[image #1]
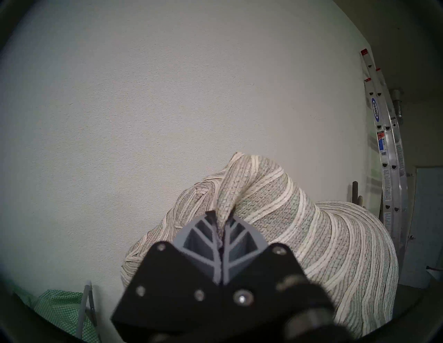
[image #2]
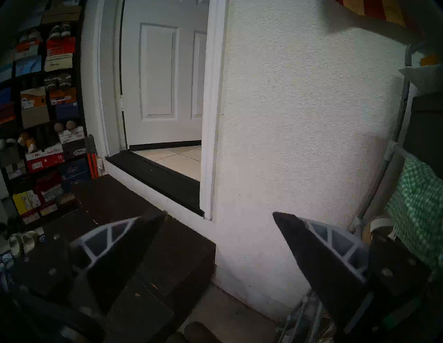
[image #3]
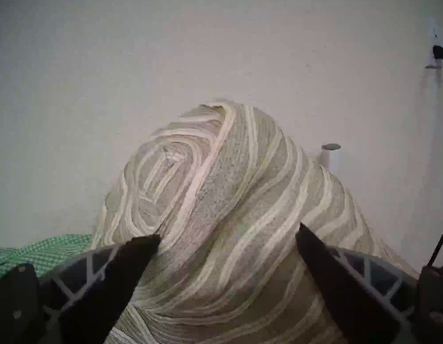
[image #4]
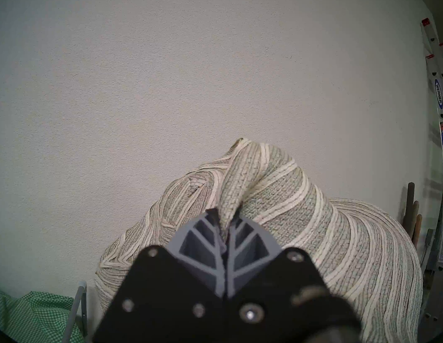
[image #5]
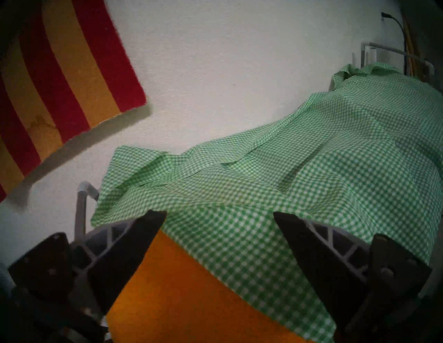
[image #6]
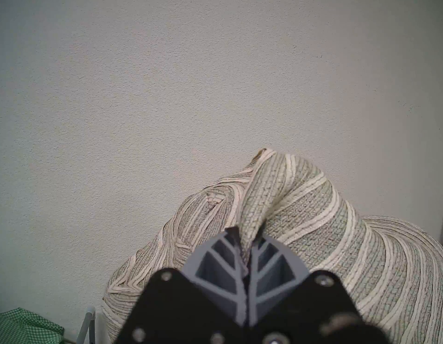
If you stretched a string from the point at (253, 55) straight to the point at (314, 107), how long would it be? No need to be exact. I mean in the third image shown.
around 13cm
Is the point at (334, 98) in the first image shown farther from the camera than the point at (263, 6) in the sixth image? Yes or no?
yes
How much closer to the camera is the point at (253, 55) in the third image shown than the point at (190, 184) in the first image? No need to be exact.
24cm
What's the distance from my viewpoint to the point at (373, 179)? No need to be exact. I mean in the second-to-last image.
around 18cm
